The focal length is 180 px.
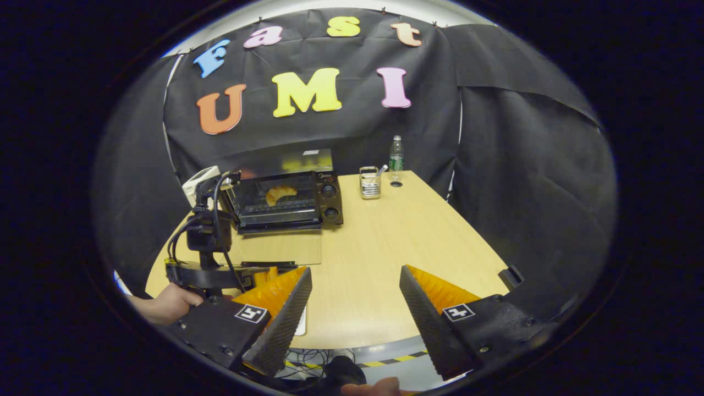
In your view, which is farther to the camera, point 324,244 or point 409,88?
point 409,88

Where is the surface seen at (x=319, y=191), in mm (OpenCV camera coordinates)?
(-82, -33, 435)

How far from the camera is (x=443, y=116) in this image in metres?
0.816

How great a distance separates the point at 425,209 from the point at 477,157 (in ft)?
2.005

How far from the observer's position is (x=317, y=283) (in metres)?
0.349

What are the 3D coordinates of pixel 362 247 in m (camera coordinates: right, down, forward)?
(0.026, 0.130, 0.442)

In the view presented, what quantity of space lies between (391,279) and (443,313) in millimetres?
310

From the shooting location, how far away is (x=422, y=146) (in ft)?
2.944

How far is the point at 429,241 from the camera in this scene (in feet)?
1.430

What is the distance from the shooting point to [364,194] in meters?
0.637

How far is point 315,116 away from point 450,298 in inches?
35.71

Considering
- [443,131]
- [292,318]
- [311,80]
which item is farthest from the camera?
[443,131]

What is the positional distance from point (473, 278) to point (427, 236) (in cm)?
19.4

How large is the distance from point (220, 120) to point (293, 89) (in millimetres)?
433

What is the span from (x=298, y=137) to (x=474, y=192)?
1.042 metres

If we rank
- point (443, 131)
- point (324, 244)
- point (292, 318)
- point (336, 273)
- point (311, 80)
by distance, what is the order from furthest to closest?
point (443, 131) > point (311, 80) > point (324, 244) > point (336, 273) > point (292, 318)

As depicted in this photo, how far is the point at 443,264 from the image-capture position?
36.4 centimetres

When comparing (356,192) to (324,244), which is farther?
(356,192)

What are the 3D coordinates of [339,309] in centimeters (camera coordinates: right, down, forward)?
(-2.6, 24.2, 28.9)

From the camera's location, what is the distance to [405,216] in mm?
536

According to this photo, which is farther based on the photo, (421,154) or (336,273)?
(421,154)

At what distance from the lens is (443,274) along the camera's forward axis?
33.8 cm

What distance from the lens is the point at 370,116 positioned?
0.789 metres
